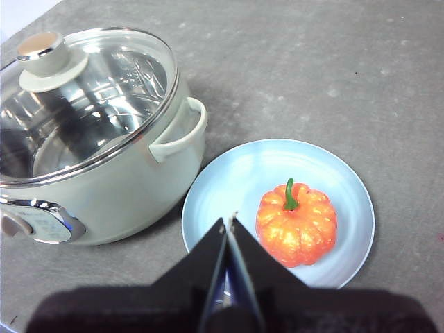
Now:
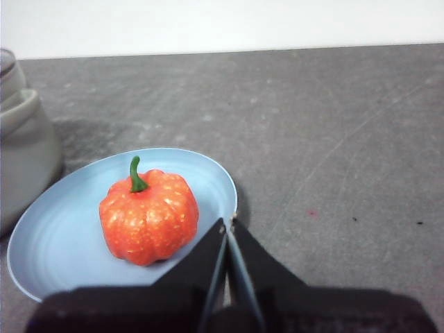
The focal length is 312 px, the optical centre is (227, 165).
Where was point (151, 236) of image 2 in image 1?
[303, 254]
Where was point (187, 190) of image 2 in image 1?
[334, 214]
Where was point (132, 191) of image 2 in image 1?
[285, 208]
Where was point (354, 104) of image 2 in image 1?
out of view
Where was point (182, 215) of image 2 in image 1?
[329, 239]
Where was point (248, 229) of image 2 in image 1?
[377, 244]
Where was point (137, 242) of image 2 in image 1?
[292, 257]
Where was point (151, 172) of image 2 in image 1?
[299, 188]
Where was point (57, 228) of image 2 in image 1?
[209, 209]
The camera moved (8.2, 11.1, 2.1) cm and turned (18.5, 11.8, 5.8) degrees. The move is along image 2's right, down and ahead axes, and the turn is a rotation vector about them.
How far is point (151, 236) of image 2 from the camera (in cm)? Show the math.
In image 1: (303, 254)
Lens distortion: small
With the camera's turn undone = (303, 254) rotated by (-18.5, -11.8, -5.8) degrees = (259, 367)
Parallax in y = 367 - 236 = 131 px
Pixels from centre = 367 - 165 = 202 px
Depth = (focal length · move down - pixels from centre · move ahead) / parallax = (312 · 11.1 - 202 · 2.1) / 131 = (3463.2 - 424.2) / 131 = 3039 / 131 = 23.2 cm
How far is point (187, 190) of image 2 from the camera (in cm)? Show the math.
In image 1: (334, 214)
Lens distortion: small
With the camera's turn undone = (334, 214) rotated by (-18.5, -11.8, -5.8) degrees = (283, 312)
Parallax in y = 312 - 190 = 122 px
Pixels from centre = 312 - 165 = 147 px
Depth = (focal length · move down - pixels from centre · move ahead) / parallax = (312 · 11.1 - 147 · 2.1) / 122 = (3463.2 - 308.7) / 122 = 3154.5 / 122 = 25.9 cm
